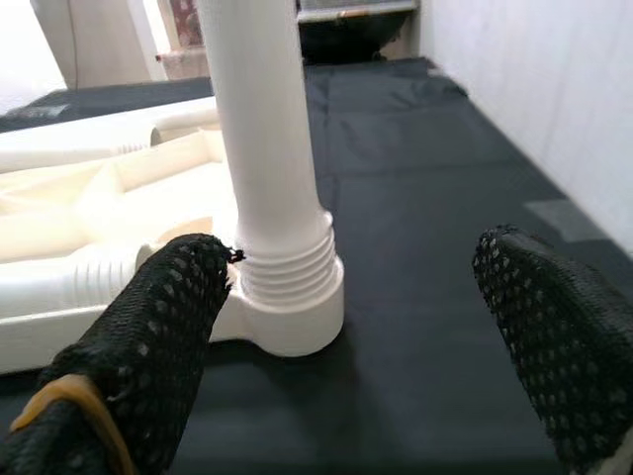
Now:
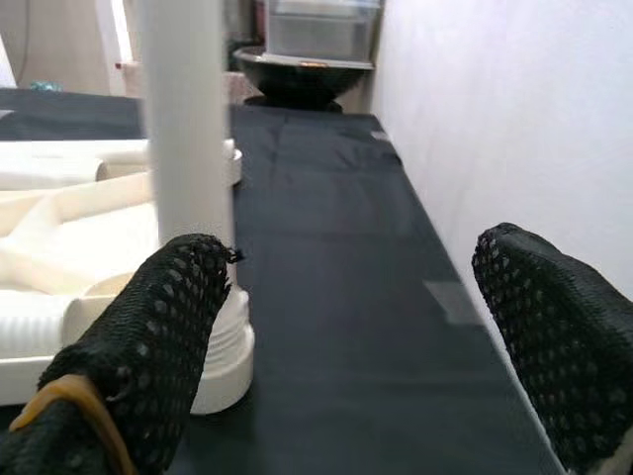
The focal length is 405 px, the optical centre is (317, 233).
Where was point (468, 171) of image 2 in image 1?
[561, 70]
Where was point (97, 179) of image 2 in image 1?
[152, 144]
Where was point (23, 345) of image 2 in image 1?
[98, 292]
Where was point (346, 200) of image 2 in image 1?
[413, 136]
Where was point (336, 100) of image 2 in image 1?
[381, 49]
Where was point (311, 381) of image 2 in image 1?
[413, 315]
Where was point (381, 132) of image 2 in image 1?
[436, 69]
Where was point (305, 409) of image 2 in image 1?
[412, 344]
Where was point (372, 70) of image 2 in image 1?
[416, 10]
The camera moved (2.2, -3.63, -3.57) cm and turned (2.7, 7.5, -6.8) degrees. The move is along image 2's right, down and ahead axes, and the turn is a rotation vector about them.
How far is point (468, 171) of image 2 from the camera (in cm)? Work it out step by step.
In image 1: (561, 70)
Lens distortion: small
Without the rotation = (561, 70) rotated by (-2.7, -7.5, 6.8) degrees = (505, 126)
Shift in y = 126 - 171 = -45 px
Pixels from centre = 126 - 233 = -107 px
Depth = (focal length × move down - pixels from centre × move ahead) / shift = (405 × (-3.63) - (-107) × (-3.57)) / (-45) = (-1470.15 - 381.99) / (-45) = -1852.14 / (-45) = 41.2 cm
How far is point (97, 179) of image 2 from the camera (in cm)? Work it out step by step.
In image 1: (152, 144)
Lens distortion: small
Without the rotation = (152, 144) rotated by (-2.7, -7.5, 6.8) degrees = (100, 136)
Shift in y = 136 - 179 = -43 px
Pixels from centre = 136 - 233 = -97 px
Depth = (focal length × move down - pixels from centre × move ahead) / shift = (405 × (-3.63) - (-97) × (-3.57)) / (-43) = (-1470.15 - 346.29) / (-43) = -1816.44 / (-43) = 42.2 cm
